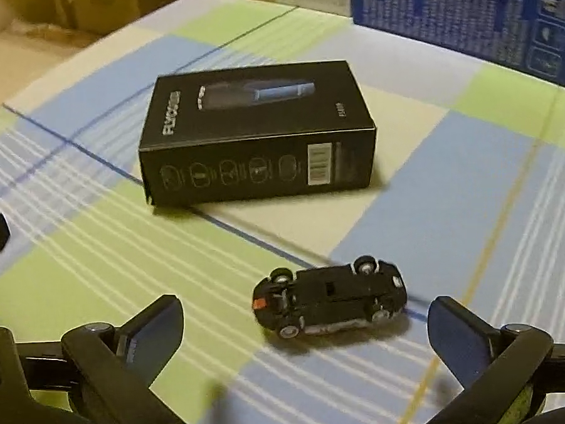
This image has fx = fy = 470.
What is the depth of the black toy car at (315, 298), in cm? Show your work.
Real span: about 6.6 cm
Edges: (253, 308), (404, 286)
Apparent span = sqrt((404 - 253)^2 + (308 - 286)^2) = 153 px
Distance from the camera = focal length * real span / apparent span = 470 * 6.6 / 153 = 20.3 cm
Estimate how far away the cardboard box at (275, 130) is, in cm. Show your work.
Real span: about 12.4 cm
Edges: (140, 143), (373, 121)
Apparent span = sqrt((373 - 140)^2 + (143 - 121)^2) = 234 px
Distance from the camera = focal length * real span / apparent span = 470 * 12.4 / 234 = 24.9 cm
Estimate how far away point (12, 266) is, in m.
0.230
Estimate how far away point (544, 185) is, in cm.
26.9
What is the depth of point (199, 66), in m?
0.396
